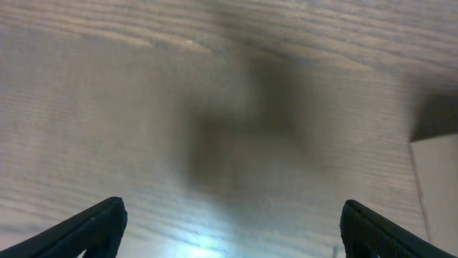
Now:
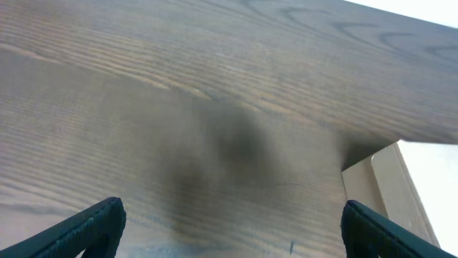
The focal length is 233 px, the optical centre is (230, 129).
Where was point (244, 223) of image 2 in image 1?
[269, 226]
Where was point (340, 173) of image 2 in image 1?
[409, 145]
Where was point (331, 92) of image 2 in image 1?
[396, 12]
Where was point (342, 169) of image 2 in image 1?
[412, 138]
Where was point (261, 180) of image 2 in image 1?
[290, 165]
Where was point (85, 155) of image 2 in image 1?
[58, 154]
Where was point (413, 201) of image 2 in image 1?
out of view
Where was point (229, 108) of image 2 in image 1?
[237, 62]
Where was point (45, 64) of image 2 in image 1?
out of view
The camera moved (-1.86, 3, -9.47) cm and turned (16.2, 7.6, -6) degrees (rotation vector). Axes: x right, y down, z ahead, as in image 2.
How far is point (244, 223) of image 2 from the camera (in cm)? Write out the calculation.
In image 1: (269, 226)
Lens distortion: small
Corrected for the turn = (269, 226) rotated by (-16.2, -7.6, 6) degrees = (226, 317)
Disparity in y = 317 - 223 = 94 px
Pixels from centre = 317 - 129 = 188 px
Depth = (focal length * move down - pixels from centre * move ahead) / disparity = (233 * 3 - 188 * (-9.47)) / 94 = (699 - (-1780.36)) / 94 = 2479.36 / 94 = 26.4 cm
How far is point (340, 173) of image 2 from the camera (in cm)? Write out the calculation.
In image 1: (409, 145)
Lens distortion: small
Corrected for the turn = (409, 145) rotated by (-16.2, -7.6, 6) degrees = (368, 227)
Disparity in y = 227 - 173 = 54 px
Pixels from centre = 227 - 129 = 98 px
Depth = (focal length * move down - pixels from centre * move ahead) / disparity = (233 * 3 - 98 * (-9.47)) / 54 = (699 - (-928.06)) / 54 = 1627.06 / 54 = 30.1 cm
